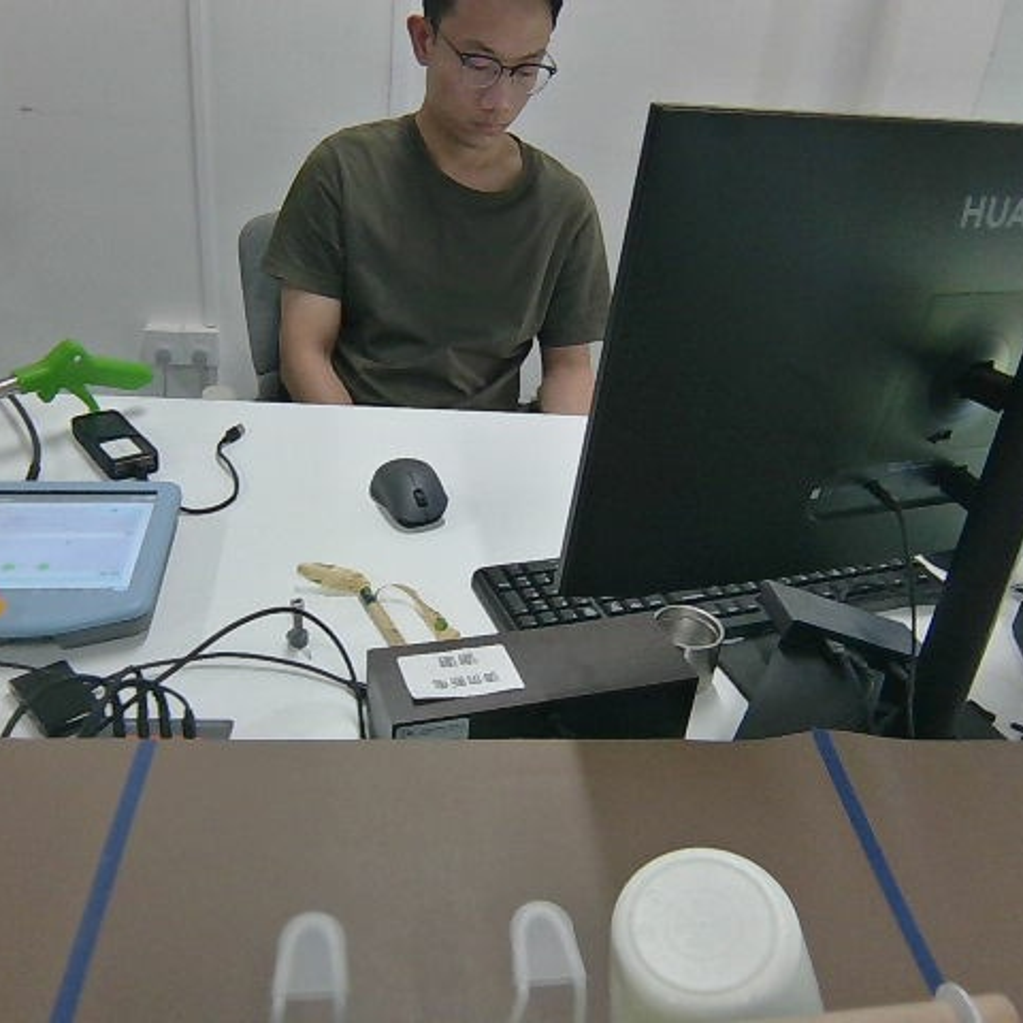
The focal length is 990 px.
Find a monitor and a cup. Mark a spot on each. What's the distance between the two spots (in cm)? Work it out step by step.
Monitor: pixel (825, 267), depth: about 57.2 cm
Cup: pixel (708, 943), depth: about 28.9 cm
Difference in the image plane: about 29.7 cm
Depth difference = 57.2 - 28.9 = 28.3 cm
Distance = sqrt(difference in the image plane^2 + depth difference^2) = sqrt(29.7^2 + 28.3^2) = 41.0 cm
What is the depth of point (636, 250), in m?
0.529
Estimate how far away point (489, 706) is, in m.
0.661
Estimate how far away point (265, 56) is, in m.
2.104
